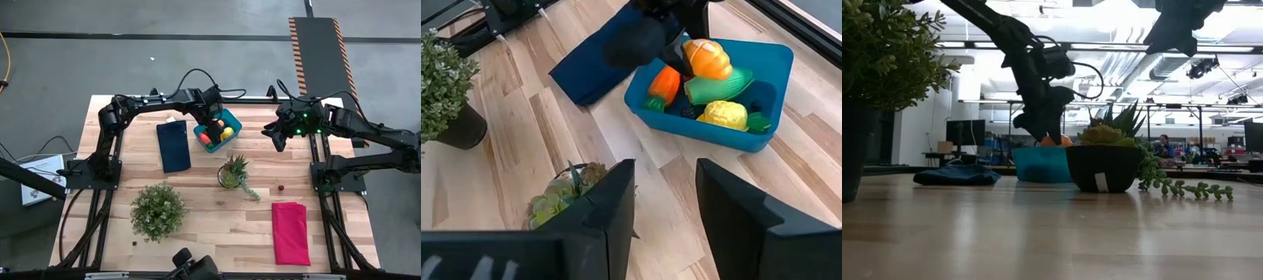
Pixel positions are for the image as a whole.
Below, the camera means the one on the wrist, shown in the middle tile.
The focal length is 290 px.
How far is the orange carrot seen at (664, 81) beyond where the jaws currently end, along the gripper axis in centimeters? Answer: Approx. 30.6 cm.
